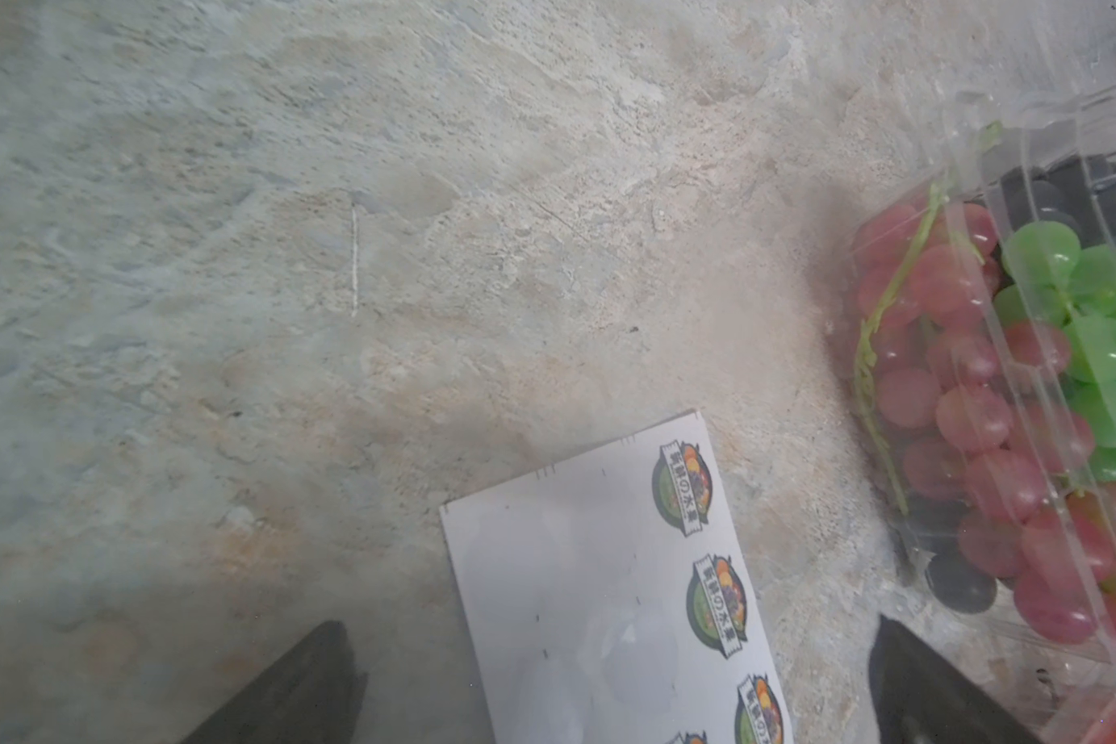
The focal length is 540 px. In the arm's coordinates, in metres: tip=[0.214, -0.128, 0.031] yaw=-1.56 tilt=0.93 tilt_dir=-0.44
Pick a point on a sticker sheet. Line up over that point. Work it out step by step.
Sticker sheet: pixel (558, 578)
Going straight down, the gripper lands at: (555, 618)
Error right in the image ≈ 0.000 m
Error up in the image ≈ 0.007 m
Image right, in the arm's axes = (cos(yaw), sin(yaw)) = (cos(-1.56), sin(-1.56)) = (0.011, -1.000)
Image up, in the arm's axes = (-sin(yaw), cos(yaw)) = (1.000, 0.011)
Move = error right × image right + error up × image up = 0.000 × (0.011, -1.000) + 0.007 × (1.000, 0.011) = (0.007, 0.000) m
Target = tip + move = (0.214, -0.128) + (0.007, 0.000) = (0.221, -0.128) m
Length of the move = √(0.007² + 0.000²) = 0.007 m
Lined up to begin with (within 0.02 m)? 0.007 < 0.02, so yes
